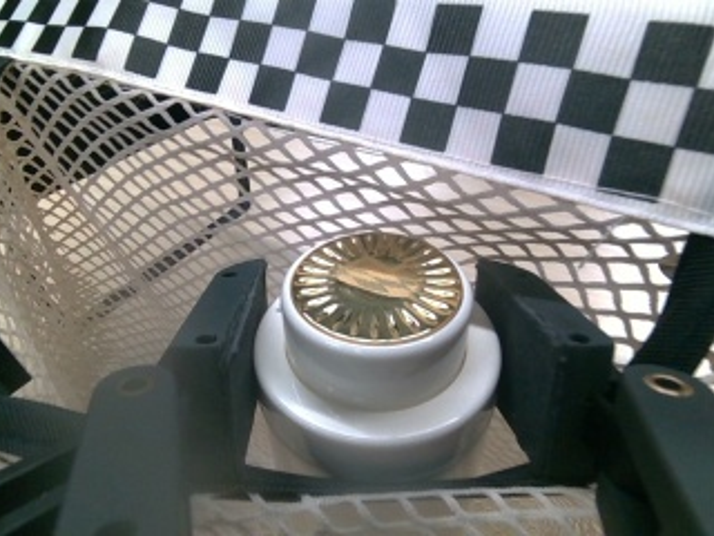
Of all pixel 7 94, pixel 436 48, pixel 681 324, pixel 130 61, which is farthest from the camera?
pixel 7 94

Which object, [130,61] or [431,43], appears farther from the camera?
[130,61]

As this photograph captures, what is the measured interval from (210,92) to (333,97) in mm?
29

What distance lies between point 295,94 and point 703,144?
0.066 m

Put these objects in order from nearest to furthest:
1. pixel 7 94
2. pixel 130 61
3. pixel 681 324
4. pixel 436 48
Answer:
pixel 681 324 < pixel 436 48 < pixel 130 61 < pixel 7 94

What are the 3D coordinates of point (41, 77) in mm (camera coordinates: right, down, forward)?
(-85, -52, 125)

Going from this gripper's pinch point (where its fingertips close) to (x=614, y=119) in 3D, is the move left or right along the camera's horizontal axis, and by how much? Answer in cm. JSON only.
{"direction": "right", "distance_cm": 3.5}

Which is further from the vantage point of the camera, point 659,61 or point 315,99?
point 315,99

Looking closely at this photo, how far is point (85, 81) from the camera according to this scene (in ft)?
0.396

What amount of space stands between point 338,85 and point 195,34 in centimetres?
3.9

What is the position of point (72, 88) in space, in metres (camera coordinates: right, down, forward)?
(-0.076, -0.048, 0.124)

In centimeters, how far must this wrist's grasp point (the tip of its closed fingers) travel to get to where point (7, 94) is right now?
12.2

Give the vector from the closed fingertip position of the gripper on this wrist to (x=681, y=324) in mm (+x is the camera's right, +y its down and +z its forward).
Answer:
(38, -2, -51)

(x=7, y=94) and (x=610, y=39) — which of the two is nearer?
(x=610, y=39)

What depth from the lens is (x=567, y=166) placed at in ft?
0.242

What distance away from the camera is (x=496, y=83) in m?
0.078

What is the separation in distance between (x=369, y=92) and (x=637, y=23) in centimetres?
4.1

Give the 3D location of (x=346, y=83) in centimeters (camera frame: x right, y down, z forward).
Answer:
(-0.2, -3.4, 8.8)

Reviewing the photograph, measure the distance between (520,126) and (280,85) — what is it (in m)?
0.046

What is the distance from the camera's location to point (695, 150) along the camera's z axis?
68mm

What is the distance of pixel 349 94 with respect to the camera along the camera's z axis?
88mm

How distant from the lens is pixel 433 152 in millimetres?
81

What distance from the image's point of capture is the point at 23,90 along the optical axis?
0.427 feet

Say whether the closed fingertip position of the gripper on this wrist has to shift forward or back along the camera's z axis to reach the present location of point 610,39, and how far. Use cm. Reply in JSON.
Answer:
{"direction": "back", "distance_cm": 4.0}

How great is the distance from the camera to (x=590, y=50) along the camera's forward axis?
0.073m

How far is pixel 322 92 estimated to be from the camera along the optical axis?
0.090m
